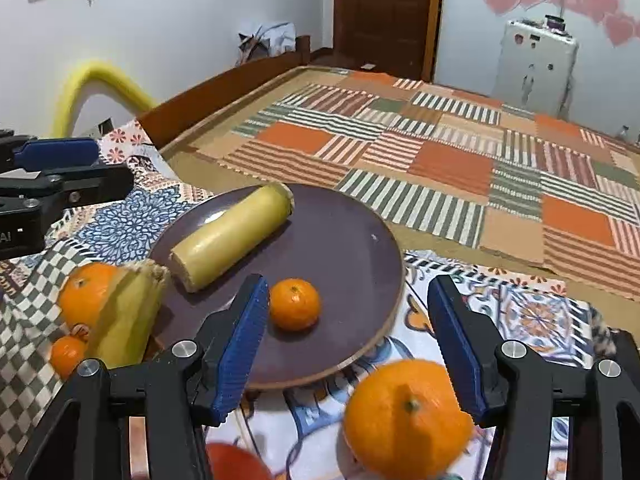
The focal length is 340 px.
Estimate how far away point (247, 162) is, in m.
0.74
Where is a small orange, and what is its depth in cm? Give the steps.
Location: (295, 306)
Edges: (295, 278), (295, 331)
Apparent size = 331 - 278 = 53 px
Actual size ≈ 3.3 cm
Distance from the camera = focal length · actual size / apparent size = 340 · 3.3 / 53 = 21.2 cm
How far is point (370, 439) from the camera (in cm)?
12.7
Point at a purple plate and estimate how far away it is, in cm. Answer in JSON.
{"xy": [333, 243], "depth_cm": 27.3}
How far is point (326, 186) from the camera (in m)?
0.68
